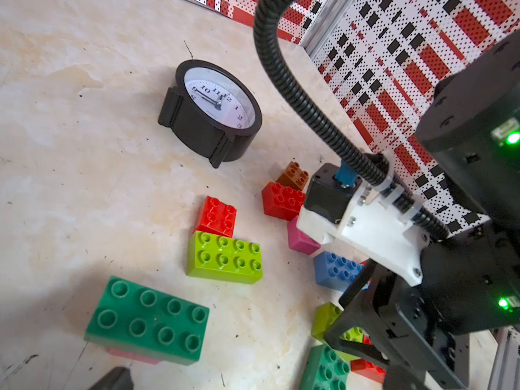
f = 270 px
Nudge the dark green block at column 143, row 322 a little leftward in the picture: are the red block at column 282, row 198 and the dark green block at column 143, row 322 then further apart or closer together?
Further apart.
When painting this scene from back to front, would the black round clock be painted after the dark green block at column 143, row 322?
No.
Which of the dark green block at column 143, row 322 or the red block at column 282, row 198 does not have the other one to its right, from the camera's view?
The red block.
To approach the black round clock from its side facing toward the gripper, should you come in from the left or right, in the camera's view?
Right.
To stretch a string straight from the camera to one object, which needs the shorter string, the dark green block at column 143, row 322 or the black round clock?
The dark green block.
